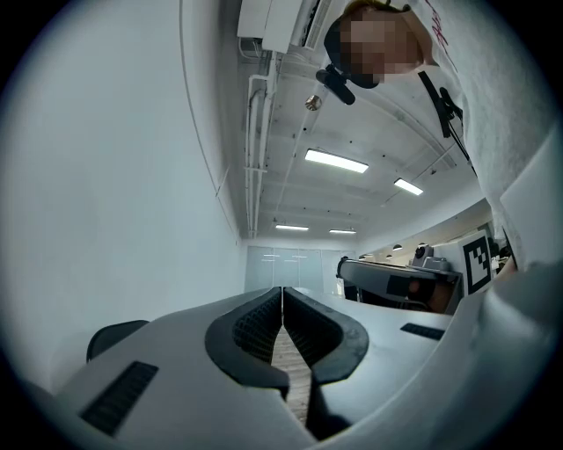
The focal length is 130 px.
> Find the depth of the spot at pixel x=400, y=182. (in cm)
216.1
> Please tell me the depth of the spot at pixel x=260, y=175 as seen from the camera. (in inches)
85.9
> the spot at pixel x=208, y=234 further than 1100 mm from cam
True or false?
True
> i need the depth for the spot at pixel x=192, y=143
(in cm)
87.0
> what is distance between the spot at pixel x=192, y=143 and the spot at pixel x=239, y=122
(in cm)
148.7
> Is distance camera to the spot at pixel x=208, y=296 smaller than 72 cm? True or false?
False
